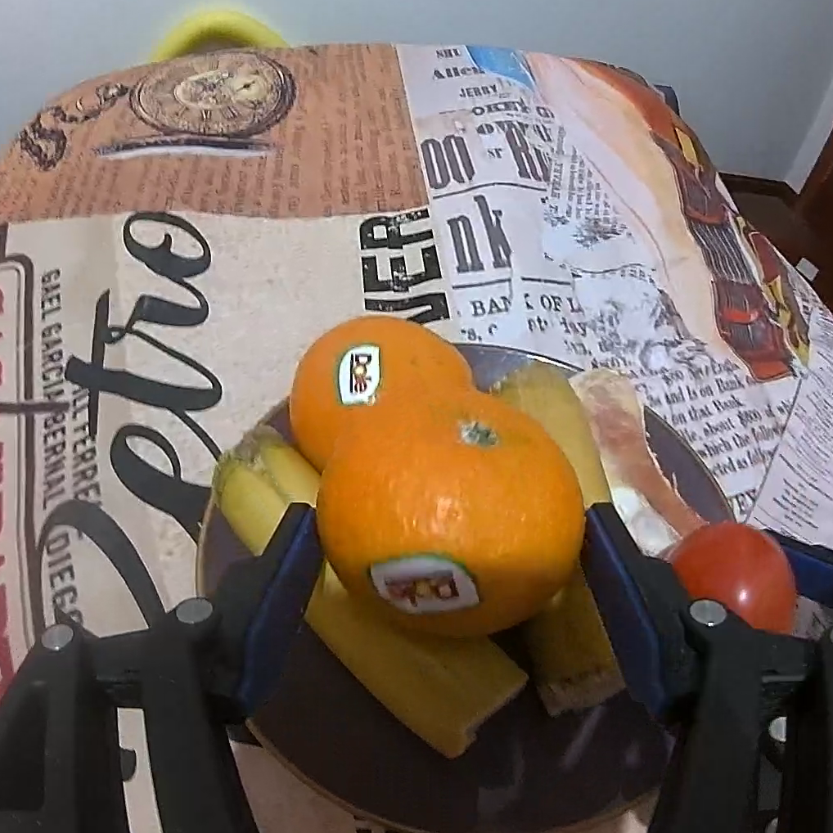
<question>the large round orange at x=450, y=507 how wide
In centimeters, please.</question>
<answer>around 5.6 cm</answer>
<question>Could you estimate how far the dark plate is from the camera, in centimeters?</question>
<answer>around 11.1 cm</answer>
